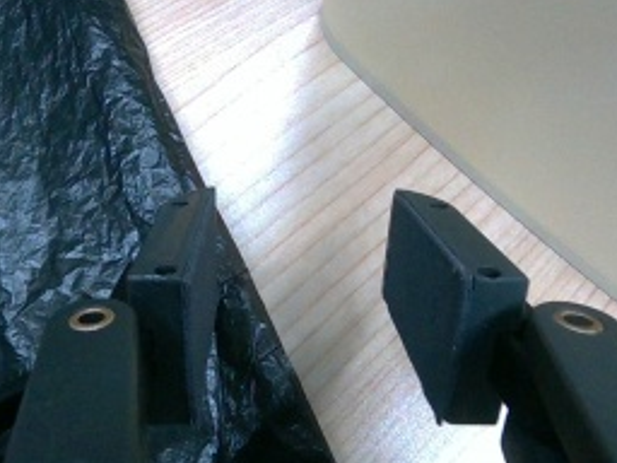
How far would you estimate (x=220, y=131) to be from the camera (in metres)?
0.139

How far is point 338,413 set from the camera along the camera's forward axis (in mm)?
115

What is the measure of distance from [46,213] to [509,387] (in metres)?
0.103

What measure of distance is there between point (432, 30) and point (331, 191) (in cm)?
4.5

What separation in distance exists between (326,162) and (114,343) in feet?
0.286

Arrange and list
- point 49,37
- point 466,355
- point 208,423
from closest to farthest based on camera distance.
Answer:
1. point 466,355
2. point 208,423
3. point 49,37

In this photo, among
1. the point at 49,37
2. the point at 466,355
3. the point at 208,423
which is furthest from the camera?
the point at 49,37

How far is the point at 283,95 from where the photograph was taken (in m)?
0.146

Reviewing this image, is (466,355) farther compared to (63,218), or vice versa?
(63,218)

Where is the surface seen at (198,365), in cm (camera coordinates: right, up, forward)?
(-1.7, -2.1, 8.1)

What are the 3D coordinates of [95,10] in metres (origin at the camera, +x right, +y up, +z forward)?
(-0.059, 0.061, 0.137)

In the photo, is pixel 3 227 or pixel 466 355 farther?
pixel 3 227

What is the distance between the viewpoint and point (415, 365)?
9.2 centimetres

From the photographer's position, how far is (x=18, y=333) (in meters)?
0.110

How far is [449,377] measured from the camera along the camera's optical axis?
0.264ft

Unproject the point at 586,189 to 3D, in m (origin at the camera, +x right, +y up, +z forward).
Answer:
(0.059, 0.009, 0.119)

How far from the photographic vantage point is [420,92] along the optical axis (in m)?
0.136

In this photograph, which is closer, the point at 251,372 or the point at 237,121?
the point at 251,372

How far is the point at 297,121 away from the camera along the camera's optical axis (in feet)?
0.471

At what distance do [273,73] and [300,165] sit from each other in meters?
0.031

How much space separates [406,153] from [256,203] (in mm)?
43

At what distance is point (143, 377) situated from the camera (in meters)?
0.063

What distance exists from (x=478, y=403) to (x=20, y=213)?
0.105 metres
